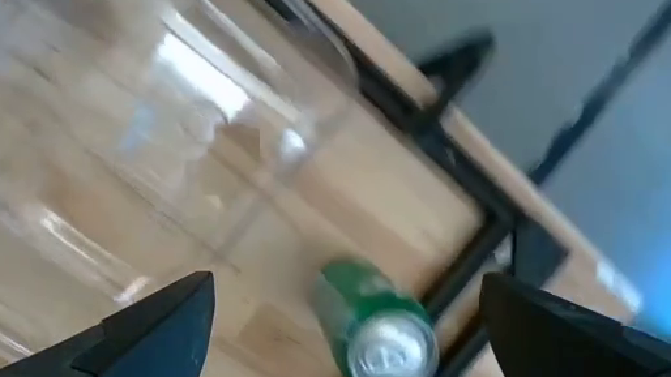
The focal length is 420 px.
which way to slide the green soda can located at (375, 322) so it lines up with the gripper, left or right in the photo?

Left

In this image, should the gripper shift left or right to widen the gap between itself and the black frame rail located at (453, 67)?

Left

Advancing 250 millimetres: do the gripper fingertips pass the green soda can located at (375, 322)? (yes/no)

Yes

